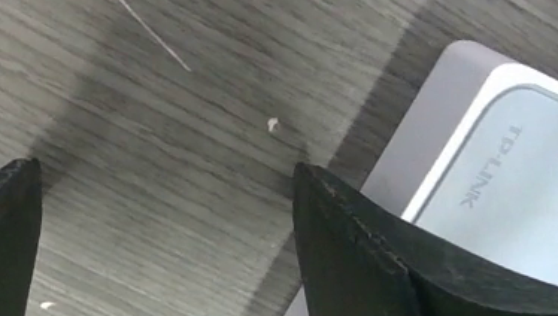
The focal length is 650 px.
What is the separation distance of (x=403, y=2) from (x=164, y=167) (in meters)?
0.065

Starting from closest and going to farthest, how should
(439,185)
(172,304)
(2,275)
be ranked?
(2,275) < (439,185) < (172,304)

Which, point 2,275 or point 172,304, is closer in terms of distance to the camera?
point 2,275

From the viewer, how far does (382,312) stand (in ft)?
0.293

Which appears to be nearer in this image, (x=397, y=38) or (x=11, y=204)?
(x=11, y=204)

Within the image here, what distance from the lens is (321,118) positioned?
0.496 feet

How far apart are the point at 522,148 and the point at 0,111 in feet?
0.362

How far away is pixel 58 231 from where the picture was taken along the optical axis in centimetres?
15.2

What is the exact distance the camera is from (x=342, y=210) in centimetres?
11.2

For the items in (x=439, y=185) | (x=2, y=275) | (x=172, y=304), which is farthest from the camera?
(x=172, y=304)

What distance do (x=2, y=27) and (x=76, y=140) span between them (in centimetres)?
3.1

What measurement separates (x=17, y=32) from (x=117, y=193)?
44 millimetres

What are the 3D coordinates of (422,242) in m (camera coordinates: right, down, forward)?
(0.021, 0.012, 0.101)

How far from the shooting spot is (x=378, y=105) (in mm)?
152

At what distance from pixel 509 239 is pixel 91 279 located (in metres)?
0.095

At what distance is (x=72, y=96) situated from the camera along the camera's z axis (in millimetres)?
140

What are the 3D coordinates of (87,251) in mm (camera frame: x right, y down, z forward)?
(-47, 23, 155)

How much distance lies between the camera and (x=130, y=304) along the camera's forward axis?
0.162 meters

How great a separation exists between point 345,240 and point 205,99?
0.053 meters

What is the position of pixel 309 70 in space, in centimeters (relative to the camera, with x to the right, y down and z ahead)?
(0.6, -2.0, 14.6)

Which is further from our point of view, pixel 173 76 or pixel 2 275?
pixel 173 76

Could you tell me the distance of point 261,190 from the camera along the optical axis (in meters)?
0.156

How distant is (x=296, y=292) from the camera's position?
168mm
